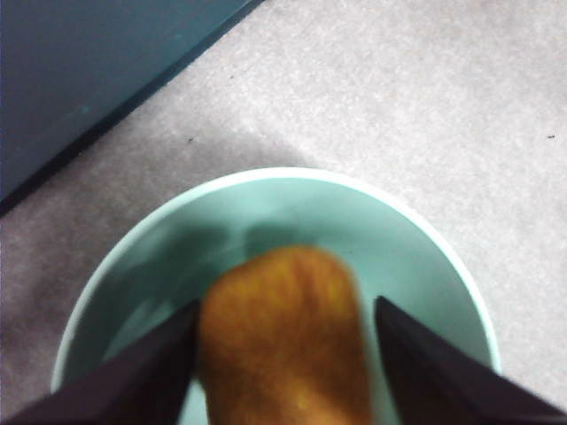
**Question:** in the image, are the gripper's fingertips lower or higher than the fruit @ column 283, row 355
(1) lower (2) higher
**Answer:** (2) higher

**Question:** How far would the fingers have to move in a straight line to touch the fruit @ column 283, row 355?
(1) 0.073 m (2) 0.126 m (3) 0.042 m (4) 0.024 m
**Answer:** (4) 0.024 m

